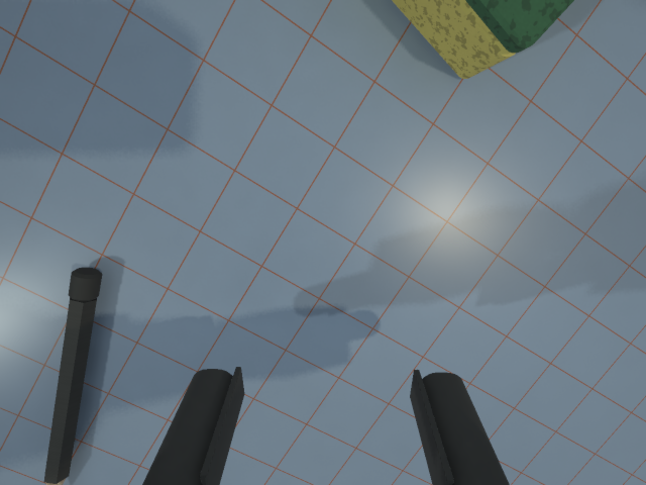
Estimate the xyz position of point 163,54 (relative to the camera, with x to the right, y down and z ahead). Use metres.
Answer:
(-0.051, -0.060, 0.106)

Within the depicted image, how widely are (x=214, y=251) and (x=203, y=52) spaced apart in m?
0.07

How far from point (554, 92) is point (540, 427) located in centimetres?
13.9

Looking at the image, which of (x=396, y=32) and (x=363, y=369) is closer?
(x=396, y=32)

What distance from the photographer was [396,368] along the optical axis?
137mm

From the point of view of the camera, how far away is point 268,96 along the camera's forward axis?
0.365 ft

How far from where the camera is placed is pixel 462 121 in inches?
4.63

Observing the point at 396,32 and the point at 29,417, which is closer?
the point at 396,32

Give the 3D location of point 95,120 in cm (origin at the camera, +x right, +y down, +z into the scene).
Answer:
(-7.4, -4.0, 10.9)

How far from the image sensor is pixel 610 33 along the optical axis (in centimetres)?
11.5

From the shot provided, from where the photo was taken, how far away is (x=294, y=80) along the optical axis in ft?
0.36

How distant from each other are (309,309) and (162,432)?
0.260 feet

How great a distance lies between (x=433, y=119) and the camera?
117 mm

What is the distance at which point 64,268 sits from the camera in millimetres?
119

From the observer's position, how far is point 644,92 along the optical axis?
0.393 ft
